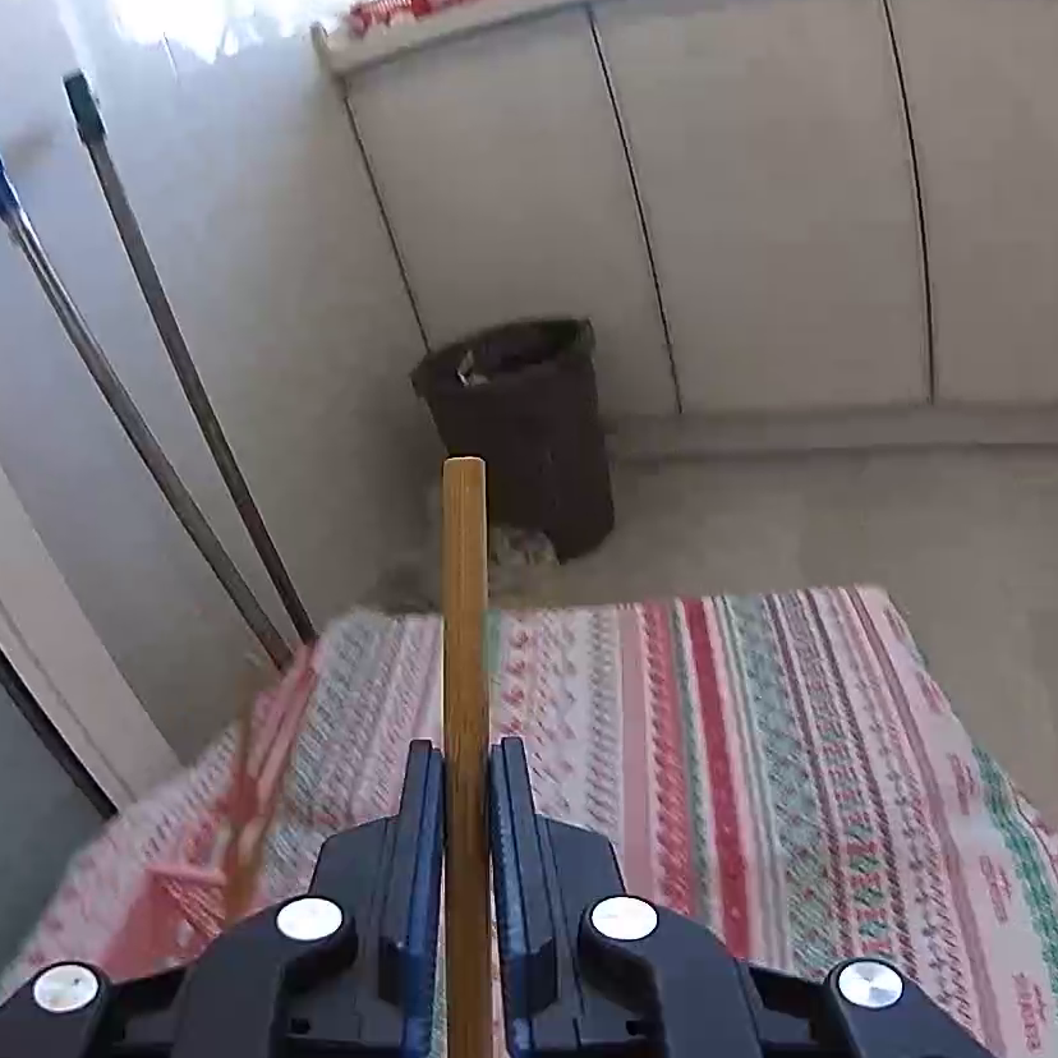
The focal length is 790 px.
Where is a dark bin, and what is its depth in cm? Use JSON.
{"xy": [513, 390], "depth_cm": 96.8}
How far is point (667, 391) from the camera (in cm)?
119.4
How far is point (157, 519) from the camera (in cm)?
75.5
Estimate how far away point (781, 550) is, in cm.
101.7
